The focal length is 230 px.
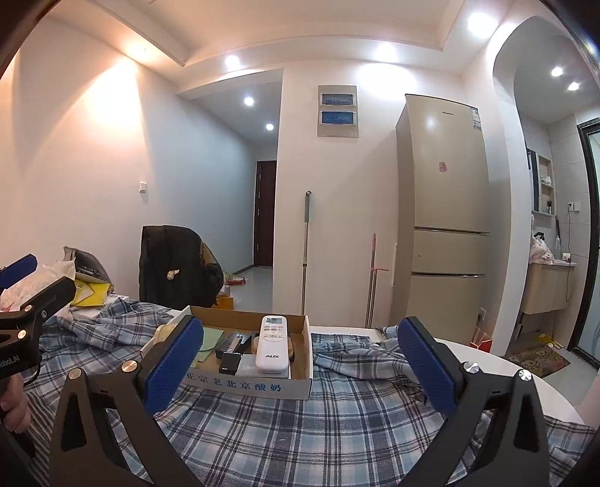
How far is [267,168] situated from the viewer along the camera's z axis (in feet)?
14.48

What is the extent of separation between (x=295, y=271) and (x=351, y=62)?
75.46 inches

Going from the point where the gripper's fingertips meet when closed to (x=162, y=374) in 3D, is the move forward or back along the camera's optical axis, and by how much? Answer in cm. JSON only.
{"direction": "back", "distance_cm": 6.4}

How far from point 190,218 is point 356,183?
6.524 feet

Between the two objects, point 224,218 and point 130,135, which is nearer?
point 130,135

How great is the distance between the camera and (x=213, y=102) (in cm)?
232.4

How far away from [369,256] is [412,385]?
1.46 metres

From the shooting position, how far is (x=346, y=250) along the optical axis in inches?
66.30

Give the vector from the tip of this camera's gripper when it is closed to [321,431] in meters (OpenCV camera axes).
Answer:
(0.023, 0.162, 0.065)

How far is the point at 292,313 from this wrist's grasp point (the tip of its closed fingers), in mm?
1750

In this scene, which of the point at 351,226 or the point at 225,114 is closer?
the point at 351,226

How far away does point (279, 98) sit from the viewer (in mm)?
2332

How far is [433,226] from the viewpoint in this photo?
43.24 inches

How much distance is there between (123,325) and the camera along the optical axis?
1.072 feet

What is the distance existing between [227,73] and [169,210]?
157.1 centimetres

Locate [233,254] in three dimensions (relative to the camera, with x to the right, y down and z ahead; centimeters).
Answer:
(-109.9, 6.8, 378.7)

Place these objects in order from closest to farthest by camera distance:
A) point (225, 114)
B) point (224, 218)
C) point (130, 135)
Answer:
point (130, 135)
point (225, 114)
point (224, 218)

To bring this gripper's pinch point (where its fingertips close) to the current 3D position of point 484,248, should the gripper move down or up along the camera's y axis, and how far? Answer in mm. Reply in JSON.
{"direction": "up", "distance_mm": 44}

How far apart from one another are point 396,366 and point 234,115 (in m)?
3.46

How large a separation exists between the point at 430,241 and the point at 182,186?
8.204ft

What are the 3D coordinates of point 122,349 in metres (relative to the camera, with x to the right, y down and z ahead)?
(-0.308, 0.174, 0.285)

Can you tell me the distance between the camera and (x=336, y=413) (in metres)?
0.23

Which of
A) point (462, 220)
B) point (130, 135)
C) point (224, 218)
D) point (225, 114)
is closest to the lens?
point (462, 220)

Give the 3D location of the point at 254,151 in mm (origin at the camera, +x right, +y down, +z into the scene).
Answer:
(-902, -1979, 4272)

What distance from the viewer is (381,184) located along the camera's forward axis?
158.7 cm

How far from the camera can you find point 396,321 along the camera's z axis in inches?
55.52
